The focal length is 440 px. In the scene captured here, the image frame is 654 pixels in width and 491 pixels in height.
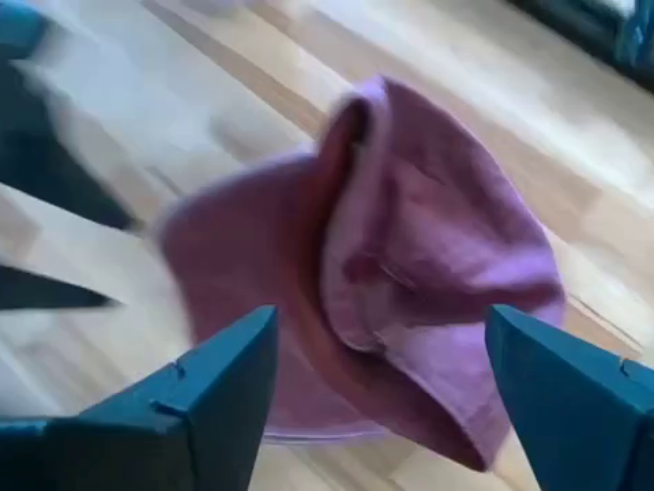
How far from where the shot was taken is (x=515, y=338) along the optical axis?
0.291ft

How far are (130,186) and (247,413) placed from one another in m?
0.29

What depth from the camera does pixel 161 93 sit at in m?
0.33

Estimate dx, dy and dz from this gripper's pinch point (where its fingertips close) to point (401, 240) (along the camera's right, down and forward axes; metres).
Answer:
(0.031, -0.022, 0.169)

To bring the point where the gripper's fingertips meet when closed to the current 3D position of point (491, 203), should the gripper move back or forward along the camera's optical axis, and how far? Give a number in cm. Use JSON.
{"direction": "forward", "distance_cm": 15.7}

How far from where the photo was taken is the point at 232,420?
7.4 cm

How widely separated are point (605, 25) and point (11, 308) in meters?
0.34

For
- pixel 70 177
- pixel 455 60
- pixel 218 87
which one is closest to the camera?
pixel 70 177

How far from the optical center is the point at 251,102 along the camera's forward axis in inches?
12.27

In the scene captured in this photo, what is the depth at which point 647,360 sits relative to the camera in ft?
0.79

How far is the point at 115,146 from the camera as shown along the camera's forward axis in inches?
13.20

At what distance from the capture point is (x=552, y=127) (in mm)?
263

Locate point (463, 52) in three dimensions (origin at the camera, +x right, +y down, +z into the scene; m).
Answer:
(0.088, -0.124, 0.280)

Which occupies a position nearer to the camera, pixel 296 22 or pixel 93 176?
pixel 93 176

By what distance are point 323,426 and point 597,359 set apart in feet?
0.73

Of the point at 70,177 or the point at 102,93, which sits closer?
the point at 70,177

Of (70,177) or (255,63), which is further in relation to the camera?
(255,63)

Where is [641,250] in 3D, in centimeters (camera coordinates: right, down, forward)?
(18.2, 0.3, 24.6)

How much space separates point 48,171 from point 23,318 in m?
0.18

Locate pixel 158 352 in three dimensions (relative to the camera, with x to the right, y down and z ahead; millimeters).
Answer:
(-117, 75, 314)

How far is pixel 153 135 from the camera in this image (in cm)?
32.8

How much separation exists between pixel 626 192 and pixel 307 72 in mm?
215

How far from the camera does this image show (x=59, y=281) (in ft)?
0.69

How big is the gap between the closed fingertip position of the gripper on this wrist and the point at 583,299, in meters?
0.20

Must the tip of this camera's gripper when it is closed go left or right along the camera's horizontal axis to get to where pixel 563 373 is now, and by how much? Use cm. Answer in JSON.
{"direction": "right", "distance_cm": 2.4}

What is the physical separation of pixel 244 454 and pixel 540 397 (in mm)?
56

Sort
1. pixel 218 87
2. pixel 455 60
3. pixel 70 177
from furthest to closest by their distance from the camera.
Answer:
1. pixel 218 87
2. pixel 455 60
3. pixel 70 177
